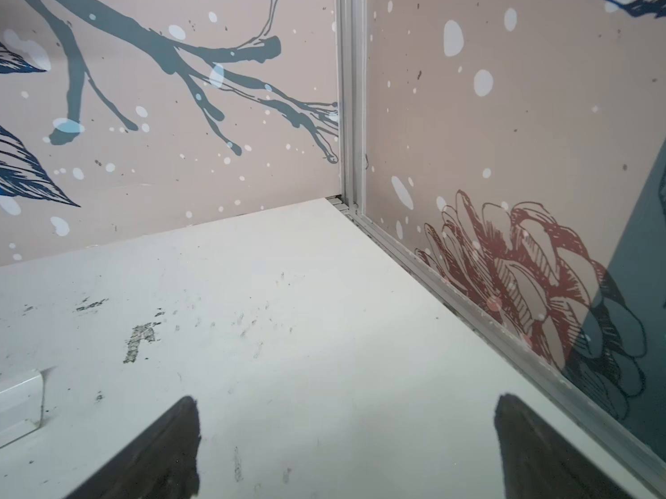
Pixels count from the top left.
the small white cover near (3, 413) relative to gripper (centimeters; positive means right and up and forward) = (-25.8, -12.3, 8.7)
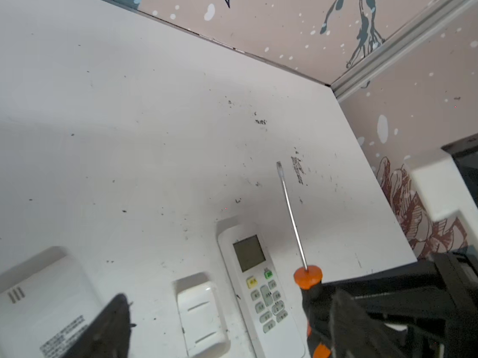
the face-down remote near (33, 307) relative to gripper (centimeters; positive means right and up and forward) = (-11.7, -7.5, 5.3)
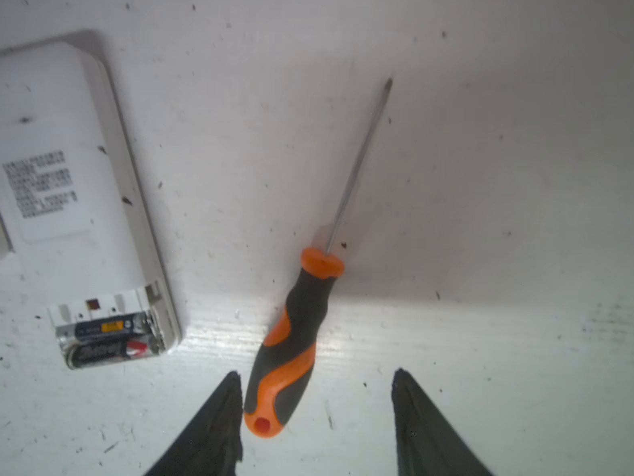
the white rectangular plastic remote control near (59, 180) relative to gripper (centimeters; count right and up and forward as positive) = (-10.0, 5.6, 4.2)
